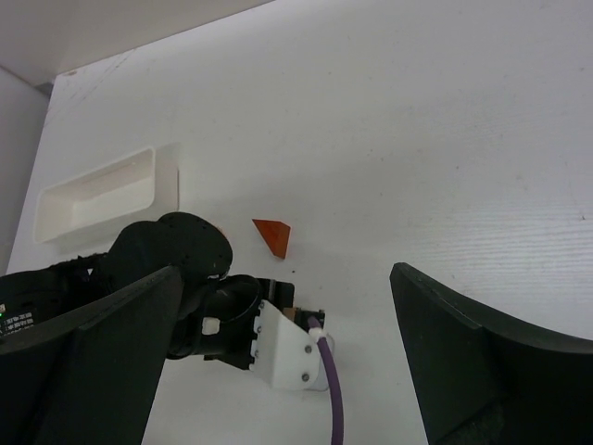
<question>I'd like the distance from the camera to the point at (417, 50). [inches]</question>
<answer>17.9 in.</answer>
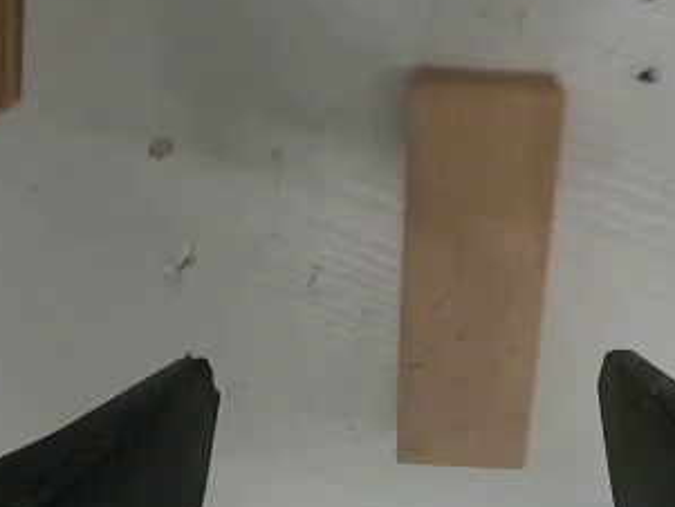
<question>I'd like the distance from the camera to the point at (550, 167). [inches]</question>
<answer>6.7 in.</answer>
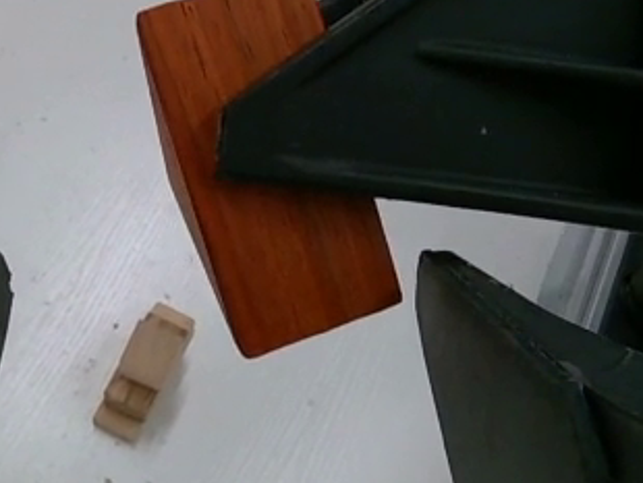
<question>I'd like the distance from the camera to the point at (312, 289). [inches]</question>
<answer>5.4 in.</answer>
